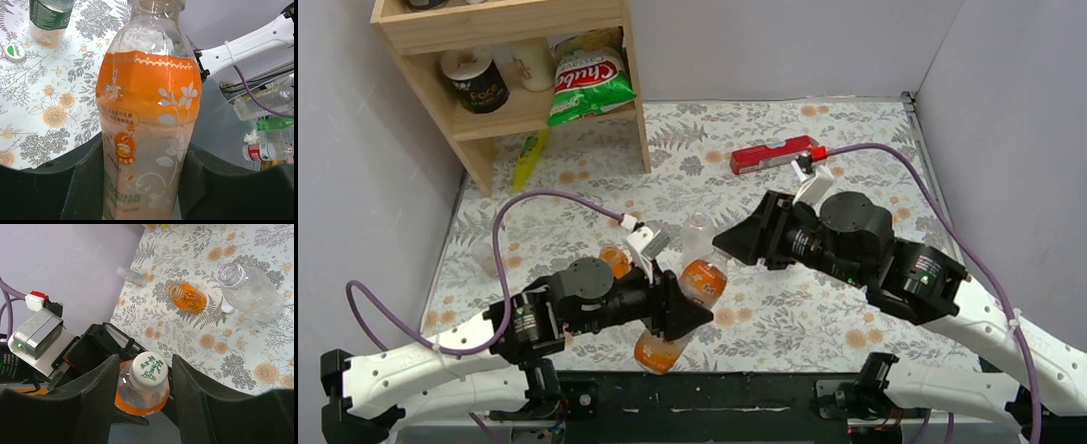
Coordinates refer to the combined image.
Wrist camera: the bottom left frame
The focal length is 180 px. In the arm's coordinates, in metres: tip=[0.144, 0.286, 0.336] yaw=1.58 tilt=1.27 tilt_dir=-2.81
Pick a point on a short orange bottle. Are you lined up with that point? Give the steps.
Short orange bottle: pixel (186, 296)
Going straight down, the gripper lands at: (145, 359)
Gap right in the picture ≈ -0.108 m (measured parallel to the ground, though from here the point appears right of the landing spot)
Gap up in the picture ≈ 0.180 m
Picture right, in the arm's axes = (cos(yaw), sin(yaw)) = (cos(1.58), sin(1.58)) = (-0.009, 1.000)
Picture up, in the arm's axes = (-sin(yaw), cos(yaw)) = (-1.000, -0.009)
Move = gap right × picture right + gap up × picture up = -0.108 × (-0.009, 1.000) + 0.180 × (-1.000, -0.009) = (-0.179, -0.110) m
Target = tip + move = (0.144, 0.286) + (-0.179, -0.110) = (-0.035, 0.176) m
Length of the move = √((-0.179)² + (-0.110)²) = 0.210 m
Lined up (within 0.02 m)? 0.210 ≥ 0.02, so no
